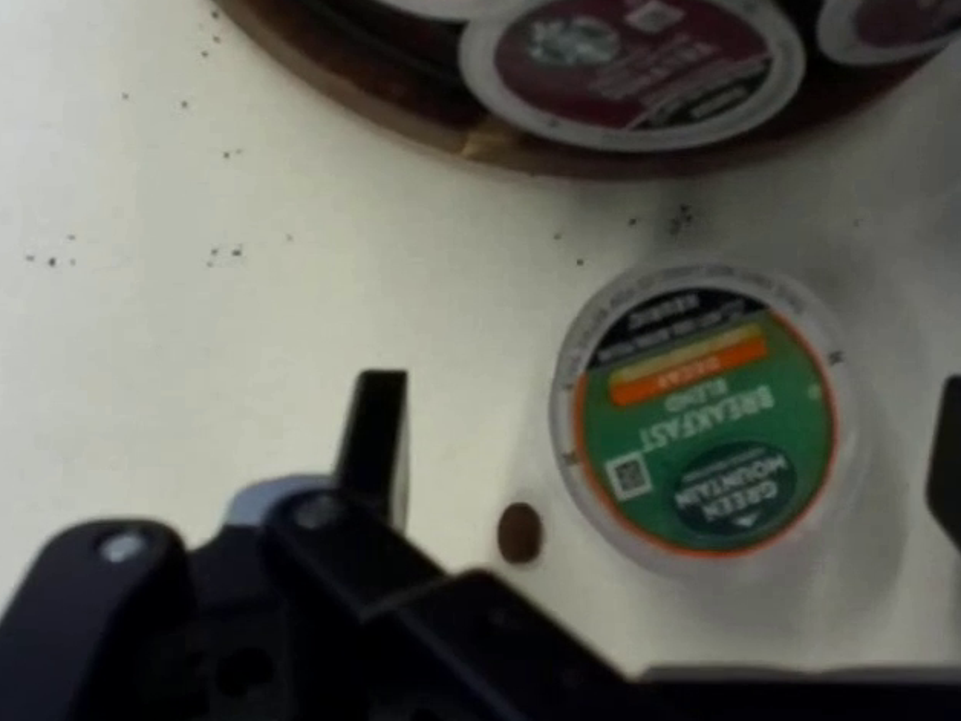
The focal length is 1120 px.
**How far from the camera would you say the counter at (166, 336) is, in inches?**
About 8.0 in.

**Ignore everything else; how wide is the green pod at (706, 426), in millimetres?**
About 44 mm.

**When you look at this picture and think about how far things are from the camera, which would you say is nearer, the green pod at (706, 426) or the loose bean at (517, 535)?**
The green pod.

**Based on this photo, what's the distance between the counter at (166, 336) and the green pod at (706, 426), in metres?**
About 0.098 m.

